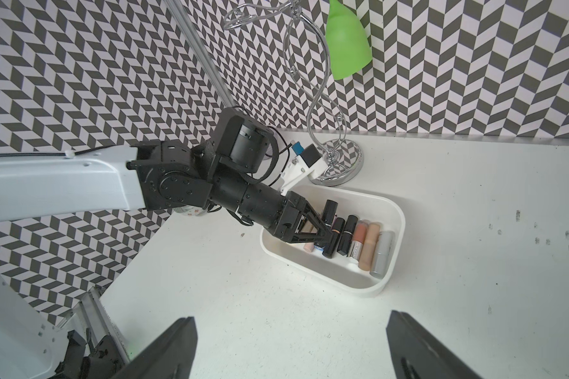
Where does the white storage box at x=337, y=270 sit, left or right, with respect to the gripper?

right

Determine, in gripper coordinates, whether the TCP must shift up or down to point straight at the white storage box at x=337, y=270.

down

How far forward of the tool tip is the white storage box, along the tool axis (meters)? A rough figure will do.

0.23

